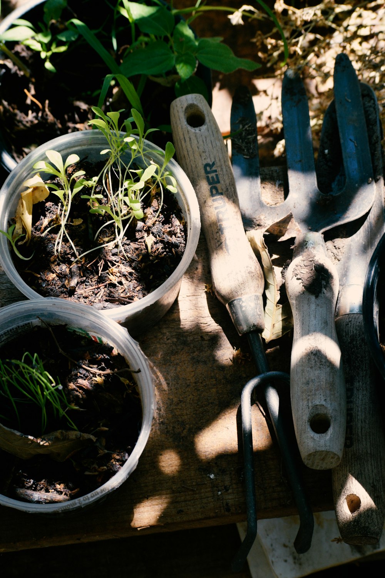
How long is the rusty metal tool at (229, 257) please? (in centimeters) 25.9 cm
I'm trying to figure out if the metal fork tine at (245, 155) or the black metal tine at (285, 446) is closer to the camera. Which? The black metal tine
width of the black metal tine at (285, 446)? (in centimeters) 0.8 cm
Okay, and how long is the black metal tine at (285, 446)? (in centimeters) 11.8 cm
